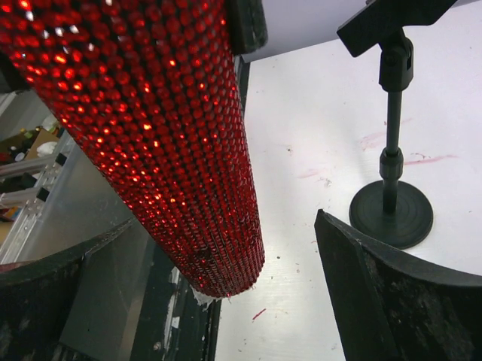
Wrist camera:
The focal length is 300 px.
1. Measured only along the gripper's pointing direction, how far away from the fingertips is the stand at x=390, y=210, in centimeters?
15.2 cm
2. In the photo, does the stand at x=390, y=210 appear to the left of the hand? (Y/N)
N
